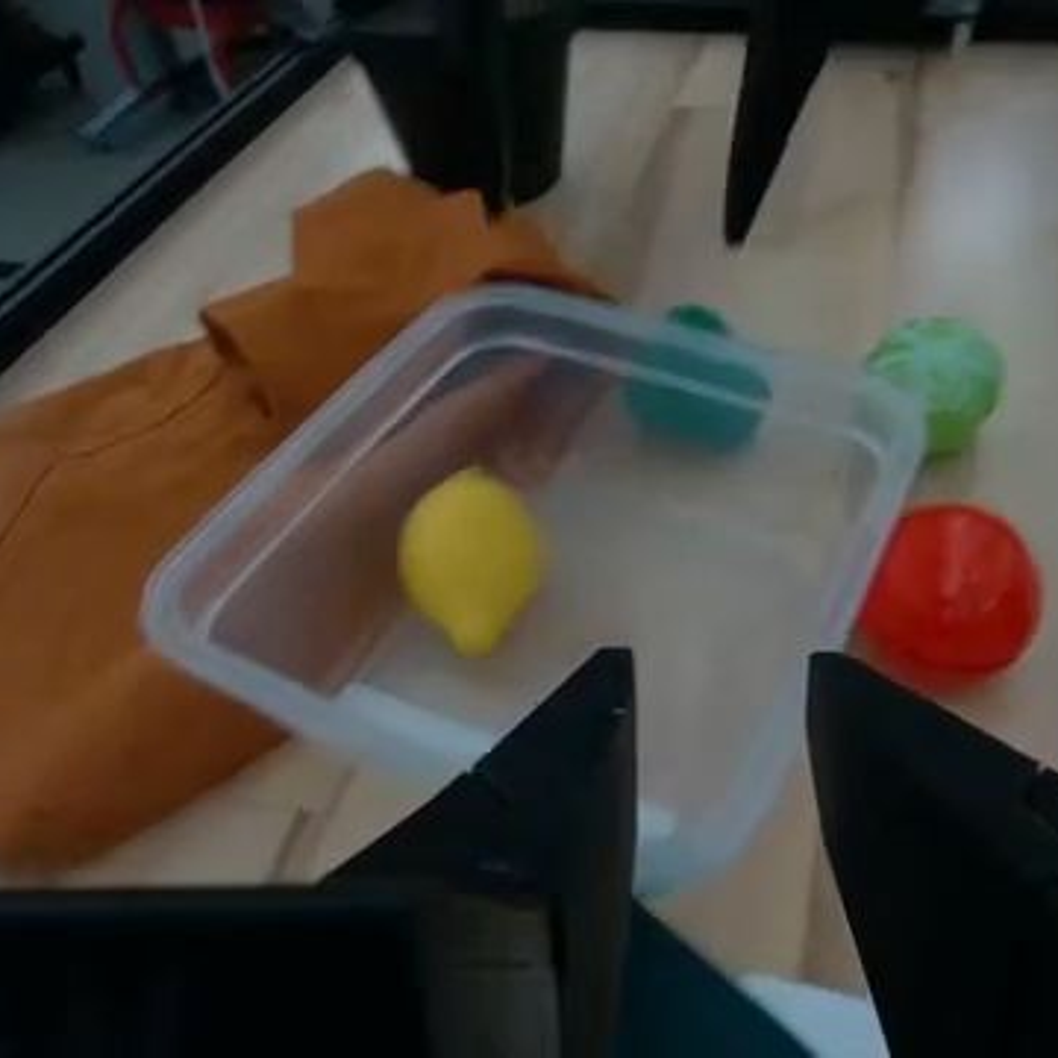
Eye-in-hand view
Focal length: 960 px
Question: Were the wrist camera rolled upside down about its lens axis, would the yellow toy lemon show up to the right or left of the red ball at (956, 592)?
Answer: right

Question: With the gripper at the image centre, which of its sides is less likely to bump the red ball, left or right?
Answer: left

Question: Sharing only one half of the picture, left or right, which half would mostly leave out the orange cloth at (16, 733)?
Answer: right

